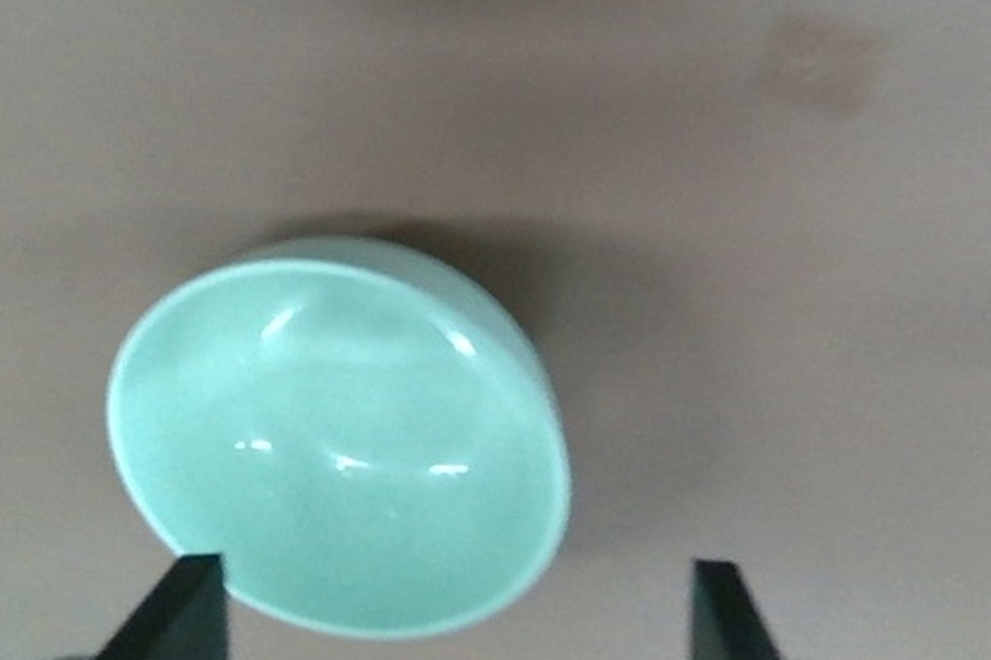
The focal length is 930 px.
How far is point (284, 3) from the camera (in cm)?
24.9
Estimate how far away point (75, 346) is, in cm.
31.1
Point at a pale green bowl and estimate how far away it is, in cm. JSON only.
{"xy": [332, 414], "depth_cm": 28.7}
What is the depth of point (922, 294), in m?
0.263
